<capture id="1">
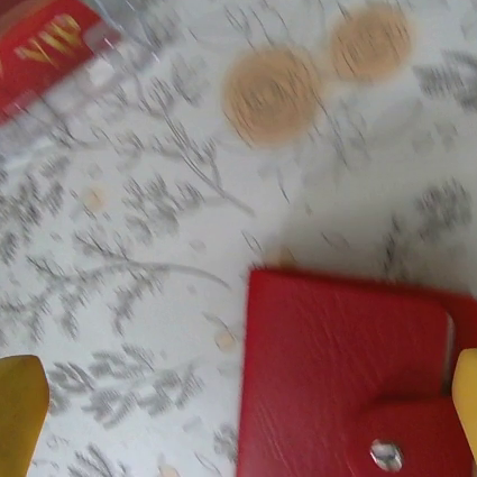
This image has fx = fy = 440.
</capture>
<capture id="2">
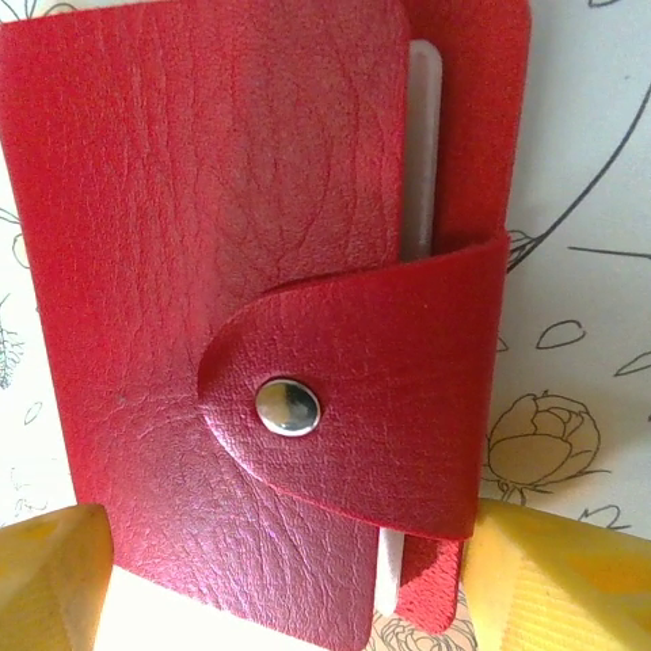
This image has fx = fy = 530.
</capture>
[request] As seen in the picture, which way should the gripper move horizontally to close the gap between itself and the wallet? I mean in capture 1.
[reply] Right
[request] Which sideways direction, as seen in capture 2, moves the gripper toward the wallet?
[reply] Left
